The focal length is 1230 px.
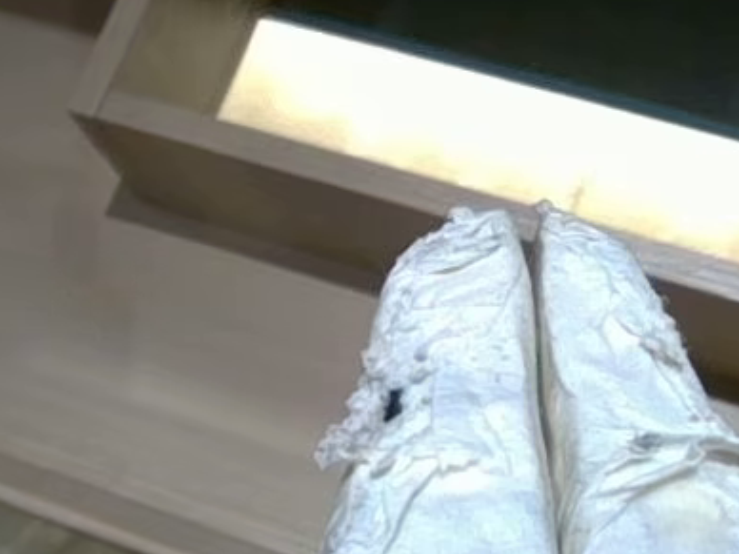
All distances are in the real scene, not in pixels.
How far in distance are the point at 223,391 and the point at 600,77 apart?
313mm

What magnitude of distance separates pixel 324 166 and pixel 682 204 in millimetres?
248

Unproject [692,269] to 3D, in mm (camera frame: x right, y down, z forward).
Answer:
(154, -3, 580)

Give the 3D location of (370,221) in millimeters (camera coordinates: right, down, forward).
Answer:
(2, -28, 653)

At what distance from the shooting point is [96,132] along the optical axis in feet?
2.215

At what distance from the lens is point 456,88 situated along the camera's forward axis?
804 millimetres

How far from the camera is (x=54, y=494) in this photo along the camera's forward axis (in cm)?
50.9

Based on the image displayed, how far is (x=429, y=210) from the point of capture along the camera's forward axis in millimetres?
609

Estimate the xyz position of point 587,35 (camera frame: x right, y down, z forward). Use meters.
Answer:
(0.143, -0.157, 0.807)

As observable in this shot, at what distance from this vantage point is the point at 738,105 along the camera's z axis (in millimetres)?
773

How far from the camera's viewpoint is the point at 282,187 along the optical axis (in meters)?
0.653

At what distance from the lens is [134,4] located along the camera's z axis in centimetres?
67.8

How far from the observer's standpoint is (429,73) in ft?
2.660

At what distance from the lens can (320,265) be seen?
737 mm

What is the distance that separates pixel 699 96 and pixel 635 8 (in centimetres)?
7.6
